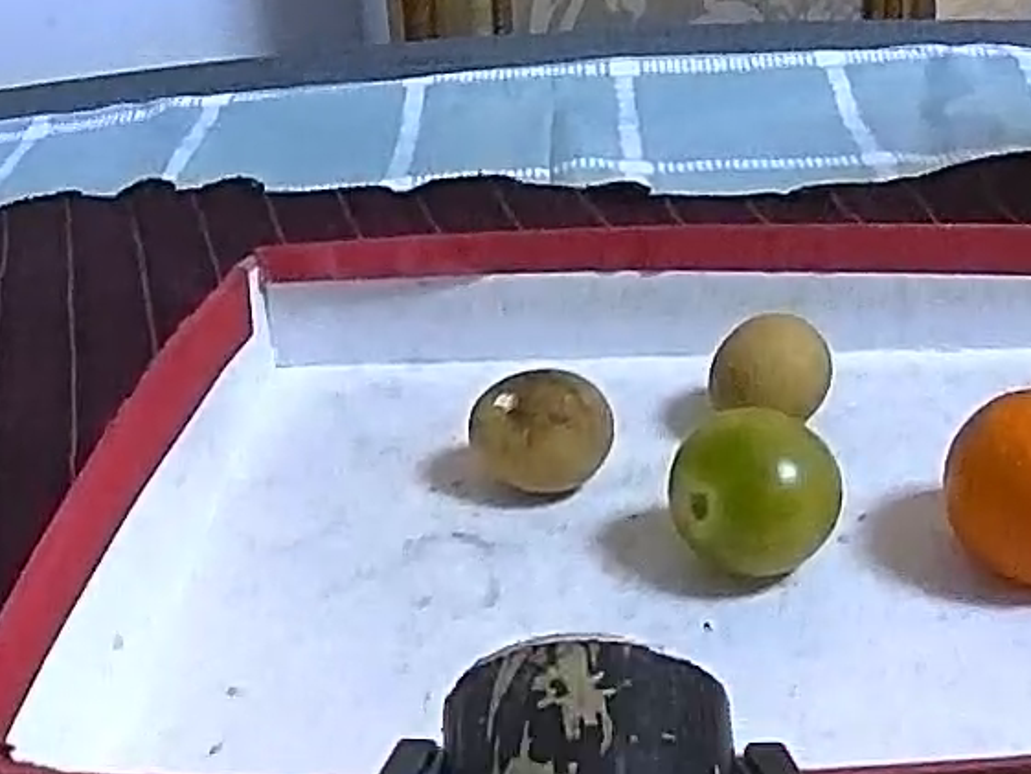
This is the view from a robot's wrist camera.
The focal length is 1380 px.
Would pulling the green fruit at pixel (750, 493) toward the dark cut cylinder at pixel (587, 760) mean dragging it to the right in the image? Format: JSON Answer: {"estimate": "no"}
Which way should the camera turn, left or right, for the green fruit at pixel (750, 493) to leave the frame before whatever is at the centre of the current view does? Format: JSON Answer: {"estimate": "left"}
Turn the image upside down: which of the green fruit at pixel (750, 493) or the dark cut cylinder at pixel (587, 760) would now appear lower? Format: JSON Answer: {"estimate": "the green fruit"}
